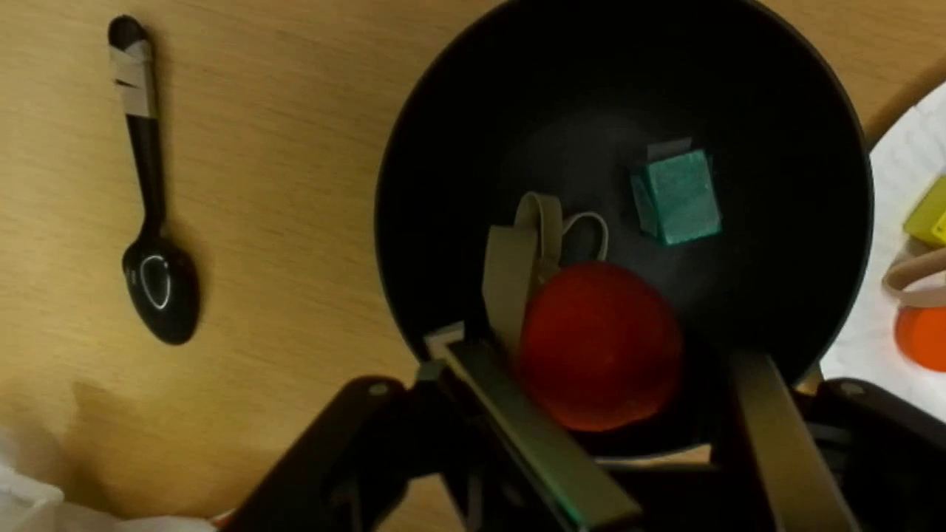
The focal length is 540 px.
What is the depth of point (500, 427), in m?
0.095
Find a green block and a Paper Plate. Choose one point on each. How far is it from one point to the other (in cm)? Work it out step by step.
Green block: at (675, 196), depth ~ 21.4 cm
Paper Plate: at (907, 156), depth ~ 23.2 cm
Gap in the image plane ~ 10.8 cm
Depth gap = 23.2 - 21.4 = 1.8 cm
Distance = sqrt(gap in the image plane**2 + depth gap**2) = sqrt(10.8**2 + 1.8**2) = 10.9 cm
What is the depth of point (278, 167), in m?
0.262
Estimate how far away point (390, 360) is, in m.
0.273
